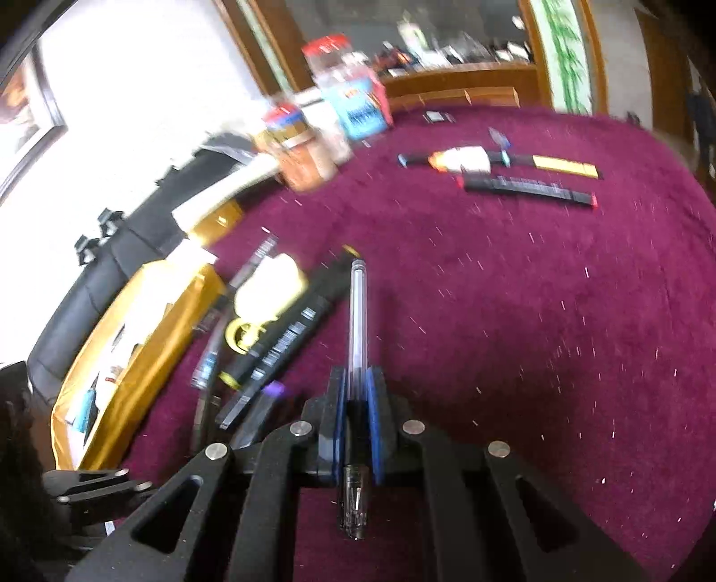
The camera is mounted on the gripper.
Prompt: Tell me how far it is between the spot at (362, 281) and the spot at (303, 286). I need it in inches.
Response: 2.9

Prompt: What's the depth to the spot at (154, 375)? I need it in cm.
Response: 20.4

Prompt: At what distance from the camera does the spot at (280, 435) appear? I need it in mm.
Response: 73

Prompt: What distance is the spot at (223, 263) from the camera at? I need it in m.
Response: 0.337

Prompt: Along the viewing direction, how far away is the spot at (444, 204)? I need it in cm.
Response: 25.3

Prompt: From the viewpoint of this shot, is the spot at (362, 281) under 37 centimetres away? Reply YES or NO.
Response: YES.

